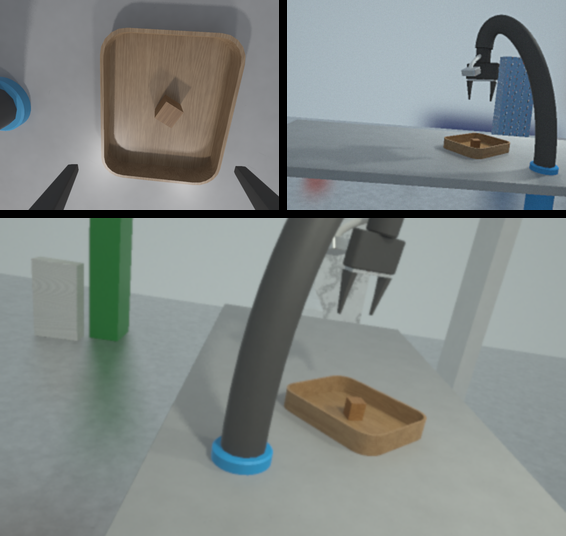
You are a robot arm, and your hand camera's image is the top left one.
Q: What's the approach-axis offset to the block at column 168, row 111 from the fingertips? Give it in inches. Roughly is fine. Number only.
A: 6
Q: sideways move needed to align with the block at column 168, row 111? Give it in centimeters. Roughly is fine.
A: 3 right
